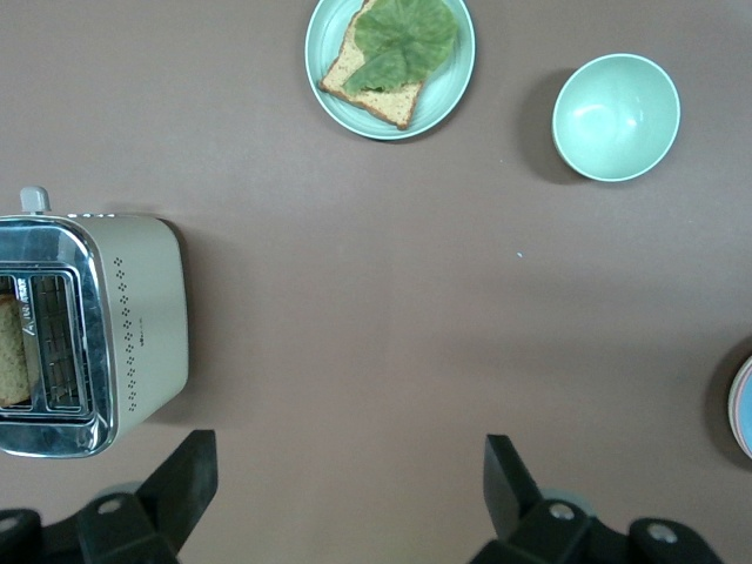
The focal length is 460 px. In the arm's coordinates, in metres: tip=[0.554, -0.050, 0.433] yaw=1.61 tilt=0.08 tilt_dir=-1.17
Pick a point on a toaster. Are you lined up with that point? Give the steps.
Toaster: pixel (88, 336)
Going straight down, the gripper lands at: (396, 295)
Gap right in the image: about -0.303 m
Gap up in the image: about -0.016 m
Image right, in the arm's axes = (cos(yaw), sin(yaw)) = (cos(1.61), sin(1.61)) = (-0.039, 0.999)
Image up, in the arm's axes = (-sin(yaw), cos(yaw)) = (-0.999, -0.039)
Move = gap right * image right + gap up * image up = -0.303 * (-0.039, 0.999) + (-0.016) * (-0.999, -0.039) = (0.028, -0.302) m
Goal = tip + move = (0.554, -0.050) + (0.028, -0.302) = (0.582, -0.352) m
Distance to move = sqrt(0.028^2 + (-0.302)^2) = 0.303 m
Lined up (within 0.02 m)? 0.303 >= 0.02, so no
